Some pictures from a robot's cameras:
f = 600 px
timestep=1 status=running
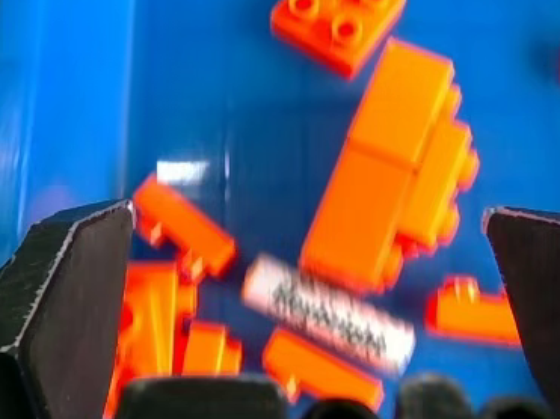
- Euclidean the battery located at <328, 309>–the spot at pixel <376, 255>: 2.1 cm
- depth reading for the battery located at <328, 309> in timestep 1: 14.8 cm
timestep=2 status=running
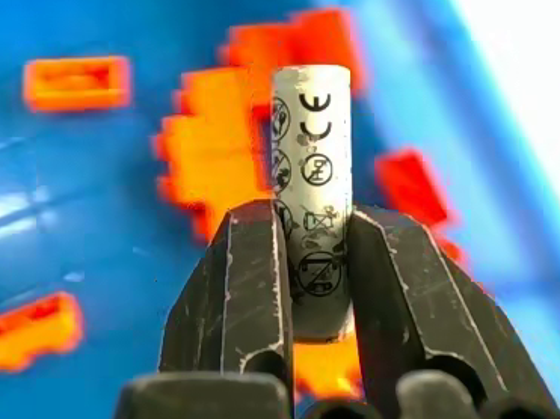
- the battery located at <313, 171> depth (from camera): 10.1 cm
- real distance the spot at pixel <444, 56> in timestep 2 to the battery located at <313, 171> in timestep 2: 12.5 cm
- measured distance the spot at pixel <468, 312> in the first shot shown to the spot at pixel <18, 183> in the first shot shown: 10.6 cm
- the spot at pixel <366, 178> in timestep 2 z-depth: 21.4 cm
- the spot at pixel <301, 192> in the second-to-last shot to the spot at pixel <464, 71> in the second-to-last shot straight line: 6.1 cm
